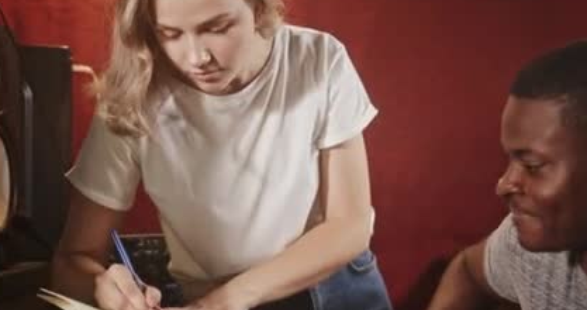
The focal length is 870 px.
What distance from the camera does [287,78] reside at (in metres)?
1.22

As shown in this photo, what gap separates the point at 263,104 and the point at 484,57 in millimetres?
319

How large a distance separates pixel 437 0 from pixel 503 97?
151 mm

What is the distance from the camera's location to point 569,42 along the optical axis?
1035 millimetres

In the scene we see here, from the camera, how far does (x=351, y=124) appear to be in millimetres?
1170

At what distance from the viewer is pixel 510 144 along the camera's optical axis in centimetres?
105

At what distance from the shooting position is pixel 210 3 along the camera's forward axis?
1179mm

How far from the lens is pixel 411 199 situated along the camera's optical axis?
1139 mm

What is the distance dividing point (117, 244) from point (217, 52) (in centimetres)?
32

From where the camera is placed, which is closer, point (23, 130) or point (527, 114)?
point (527, 114)

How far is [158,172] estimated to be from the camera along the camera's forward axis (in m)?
1.25

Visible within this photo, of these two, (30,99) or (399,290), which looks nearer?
(399,290)

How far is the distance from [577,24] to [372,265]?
41 cm

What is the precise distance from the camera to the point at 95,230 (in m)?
1.30

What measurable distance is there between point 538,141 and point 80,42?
0.68 m

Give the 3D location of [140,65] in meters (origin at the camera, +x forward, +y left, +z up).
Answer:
(1.23, 0.22, 0.13)

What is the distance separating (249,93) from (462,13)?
319 millimetres

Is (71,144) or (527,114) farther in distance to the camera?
(71,144)

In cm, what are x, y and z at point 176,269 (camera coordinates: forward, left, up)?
(125, 17, -17)

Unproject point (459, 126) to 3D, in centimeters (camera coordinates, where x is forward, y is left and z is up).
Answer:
(110, -21, 4)

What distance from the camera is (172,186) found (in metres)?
1.25
